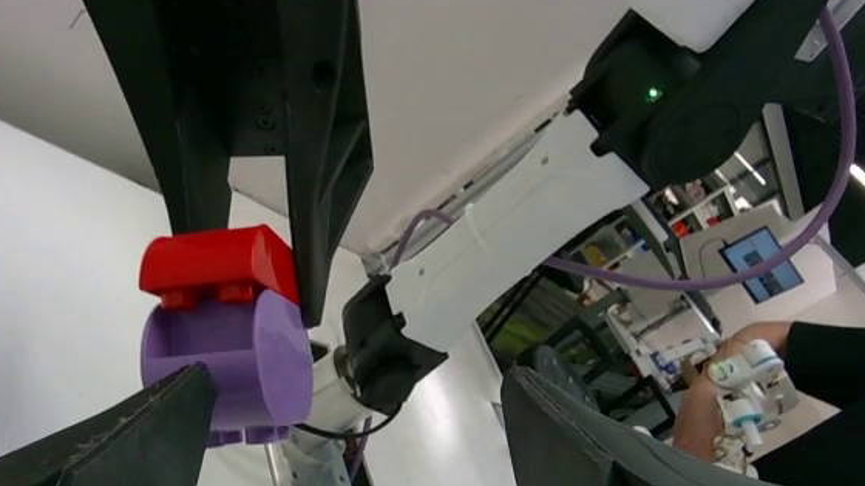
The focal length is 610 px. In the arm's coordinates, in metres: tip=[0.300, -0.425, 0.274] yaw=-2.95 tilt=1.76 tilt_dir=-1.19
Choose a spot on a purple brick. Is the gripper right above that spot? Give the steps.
Purple brick: pixel (224, 372)
Where the gripper would land: below the image
Offset right in the image ≈ -0.023 m
Offset up in the image ≈ 0.004 m
Image right, in the arm's axes = (cos(yaw), sin(yaw)) = (cos(-2.95), sin(-2.95)) = (-0.982, -0.190)
Image up, in the arm's axes = (-sin(yaw), cos(yaw)) = (0.190, -0.982)
Move = offset right * image right + offset up * image up = -0.023 * (-0.982, -0.190) + 0.004 * (0.190, -0.982) = (0.023, 0.000) m
Target = tip + move = (0.300, -0.425) + (0.023, 0.000) = (0.323, -0.425) m
Distance to move = sqrt(0.023^2 + 0.000^2) = 0.023 m
Lined up (within 0.02 m)? 0.023 >= 0.02, so no
